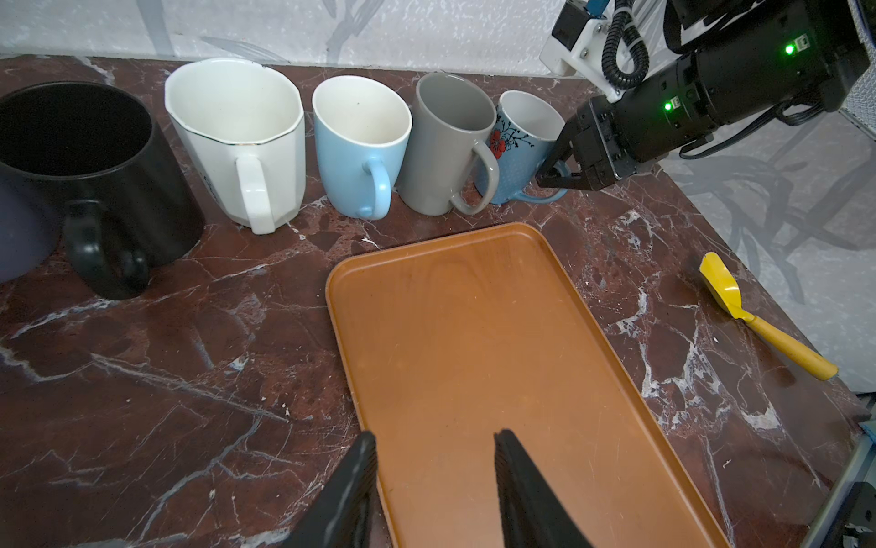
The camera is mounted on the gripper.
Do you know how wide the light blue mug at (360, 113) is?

About 7.8 centimeters

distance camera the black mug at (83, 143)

About 22.4 centimeters

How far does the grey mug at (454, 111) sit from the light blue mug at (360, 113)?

About 9.9 centimeters

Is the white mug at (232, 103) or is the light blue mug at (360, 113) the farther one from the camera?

The light blue mug

